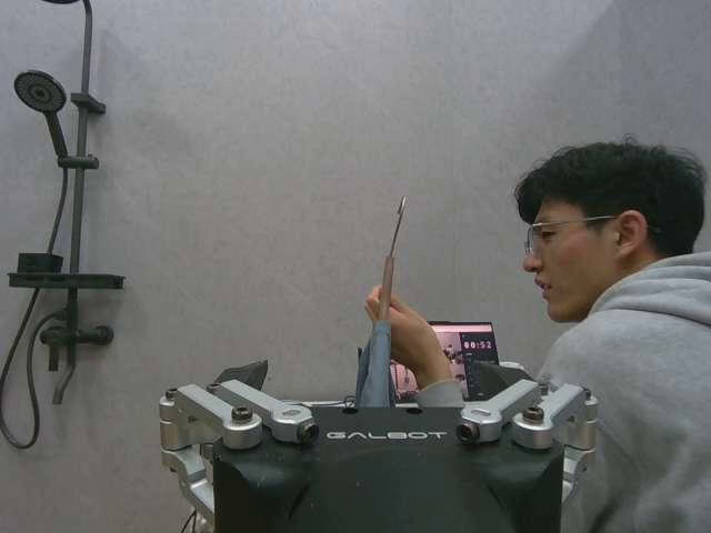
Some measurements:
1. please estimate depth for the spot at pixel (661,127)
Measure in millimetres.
around 1392 millimetres
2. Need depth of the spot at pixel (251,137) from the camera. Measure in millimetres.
around 1435 millimetres
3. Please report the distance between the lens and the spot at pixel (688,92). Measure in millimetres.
around 1292 millimetres
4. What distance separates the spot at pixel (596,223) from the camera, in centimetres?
around 60.6 centimetres
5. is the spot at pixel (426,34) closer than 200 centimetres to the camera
yes
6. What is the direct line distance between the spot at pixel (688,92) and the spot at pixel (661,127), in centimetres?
around 12.2 centimetres
